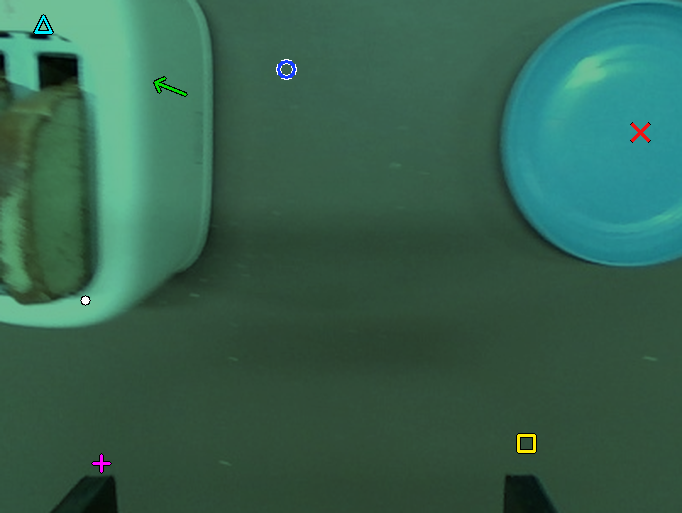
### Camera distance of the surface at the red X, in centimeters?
50 centimeters, roughly.

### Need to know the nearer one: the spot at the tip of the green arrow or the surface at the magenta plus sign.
The spot at the tip of the green arrow, I think.

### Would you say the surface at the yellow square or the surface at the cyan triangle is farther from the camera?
It would be the surface at the yellow square.

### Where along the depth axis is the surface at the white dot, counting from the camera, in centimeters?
I'd estimate 39 centimeters.

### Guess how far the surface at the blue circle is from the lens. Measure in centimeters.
It's 51 centimeters away.

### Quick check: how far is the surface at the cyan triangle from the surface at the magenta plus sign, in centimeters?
About 40 centimeters.

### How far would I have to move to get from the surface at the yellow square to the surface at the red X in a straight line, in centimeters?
approx 28 centimeters

